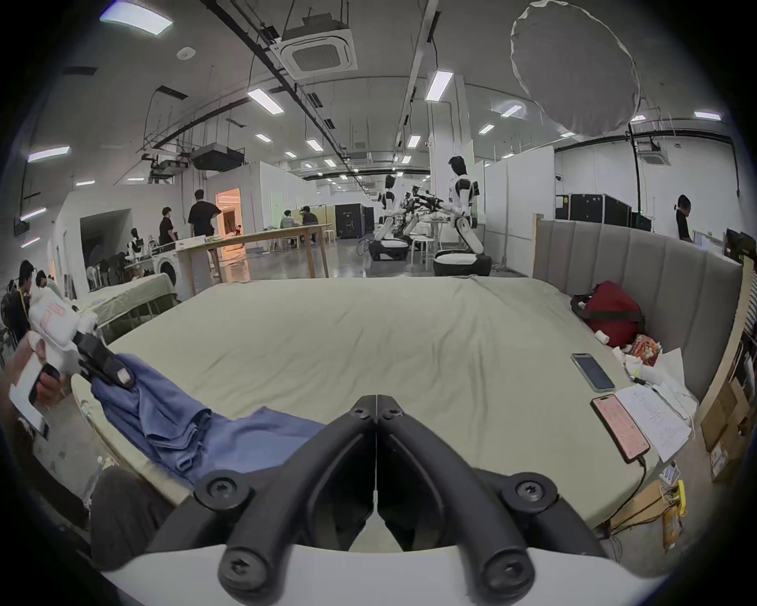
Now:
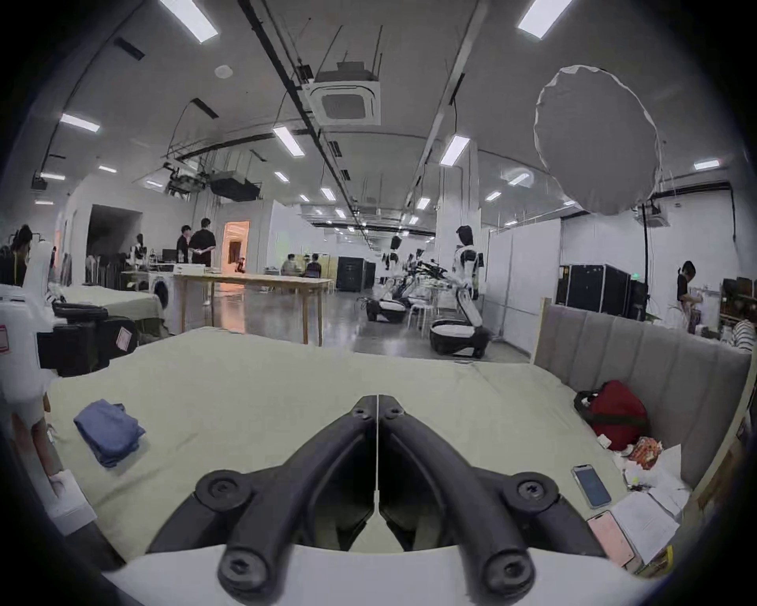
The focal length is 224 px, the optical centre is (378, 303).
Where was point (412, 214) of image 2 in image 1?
[404, 154]
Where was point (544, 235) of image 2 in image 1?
[537, 160]
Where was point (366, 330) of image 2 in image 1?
[371, 270]
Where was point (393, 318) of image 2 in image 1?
[396, 256]
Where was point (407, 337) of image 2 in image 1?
[412, 272]
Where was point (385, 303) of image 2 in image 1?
[387, 242]
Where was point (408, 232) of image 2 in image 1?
[403, 173]
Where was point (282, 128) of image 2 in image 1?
[256, 91]
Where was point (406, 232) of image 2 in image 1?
[400, 173]
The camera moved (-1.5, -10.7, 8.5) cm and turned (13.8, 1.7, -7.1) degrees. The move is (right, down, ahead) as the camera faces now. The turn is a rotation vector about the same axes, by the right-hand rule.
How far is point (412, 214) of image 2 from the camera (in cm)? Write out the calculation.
In image 1: (404, 154)
Lens distortion: too large to triangulate
Depth by eye ≈ 793.4 cm
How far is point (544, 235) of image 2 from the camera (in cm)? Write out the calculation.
In image 1: (537, 160)
Lens distortion: too large to triangulate
Depth by eye ≈ 223.7 cm
